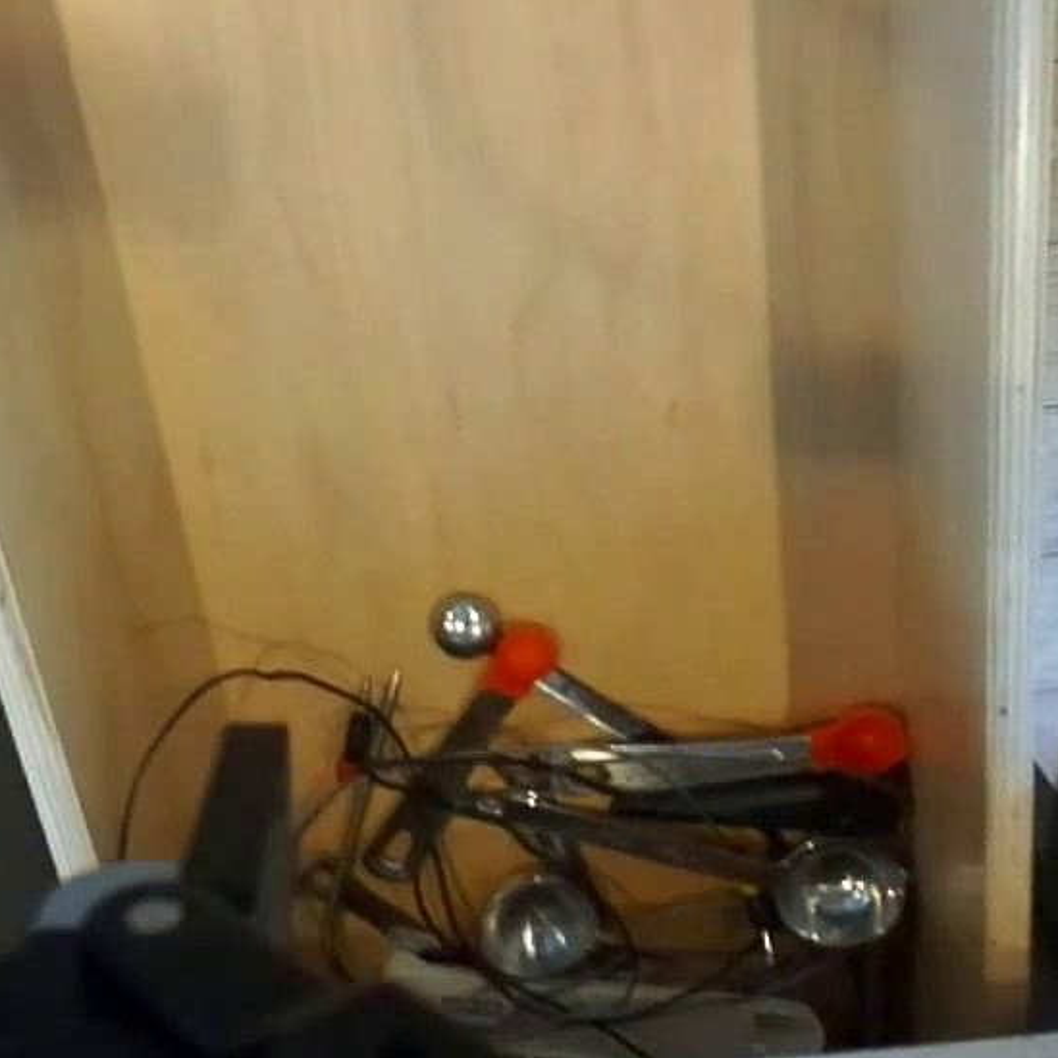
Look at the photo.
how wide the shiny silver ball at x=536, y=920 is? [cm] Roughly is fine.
Approximately 4 centimeters
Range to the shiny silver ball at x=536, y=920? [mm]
Approximately 469 millimeters
